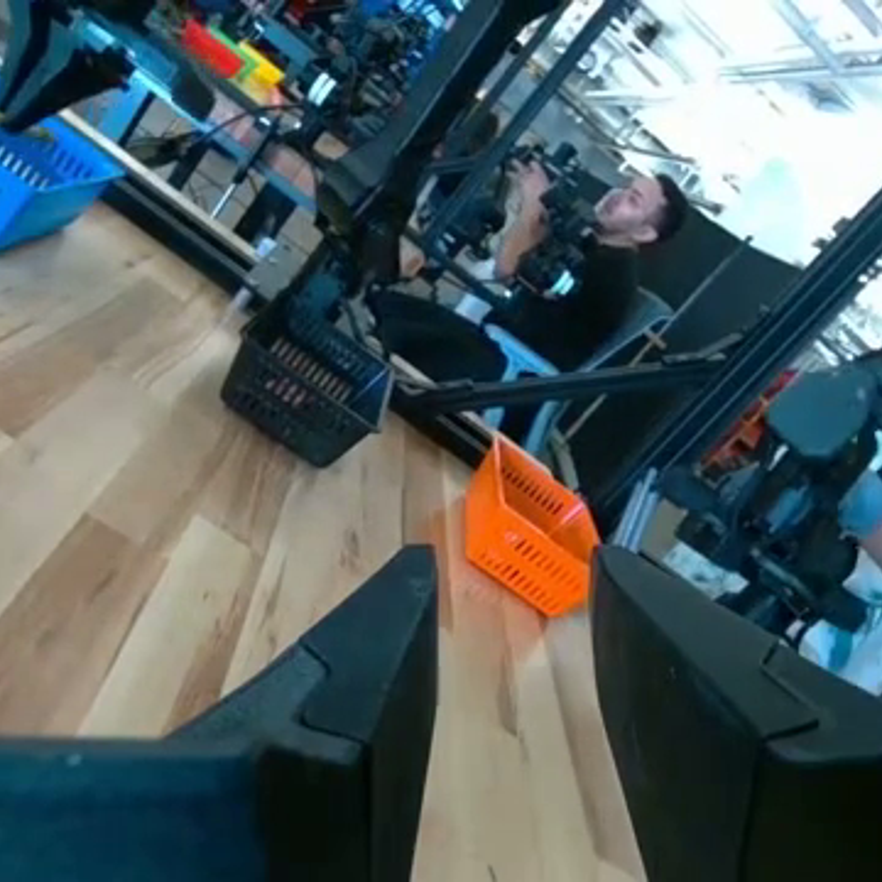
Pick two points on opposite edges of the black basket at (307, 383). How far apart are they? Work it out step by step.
True size ≈ 10.6 cm
Edge pixels: (242, 340), (376, 430)
Size in the image = √((376 - 242)² + (430 - 340)²) = 161 px
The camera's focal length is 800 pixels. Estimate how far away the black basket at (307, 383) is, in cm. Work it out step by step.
Depth = focal length × true size / size in the image = 800 × 10.6 / 161 = 52.7 cm
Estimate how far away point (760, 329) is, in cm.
73.8
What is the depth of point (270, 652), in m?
0.375
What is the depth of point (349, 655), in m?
0.071
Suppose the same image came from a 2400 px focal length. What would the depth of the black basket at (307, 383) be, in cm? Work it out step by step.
Depth = focal length × true size / size in the image = 2400 × 10.6 / 161 = 158.0 cm
